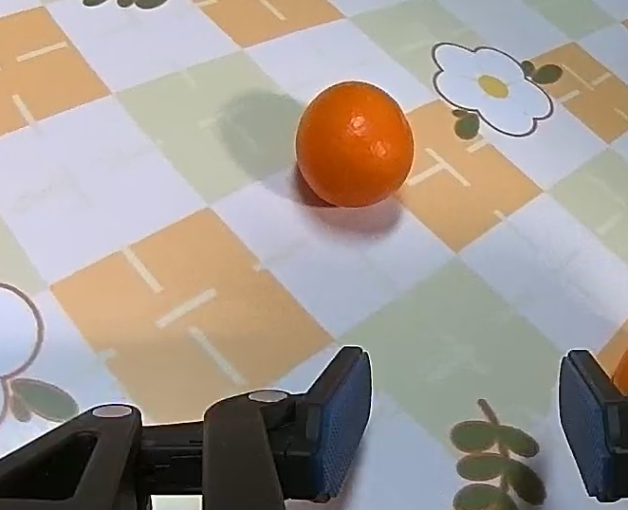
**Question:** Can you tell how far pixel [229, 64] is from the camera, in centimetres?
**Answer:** Depth: 25.2 centimetres.

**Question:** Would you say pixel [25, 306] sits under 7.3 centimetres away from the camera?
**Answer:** no

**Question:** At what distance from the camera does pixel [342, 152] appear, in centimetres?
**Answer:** Somewhere near 20.2 centimetres.

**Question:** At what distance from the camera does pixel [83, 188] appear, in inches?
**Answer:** 8.0 inches from the camera.

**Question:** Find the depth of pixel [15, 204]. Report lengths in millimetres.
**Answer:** Roughly 194 millimetres from the viewpoint.

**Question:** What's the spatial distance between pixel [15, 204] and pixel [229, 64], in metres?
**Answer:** Straight line: 0.097 metres.

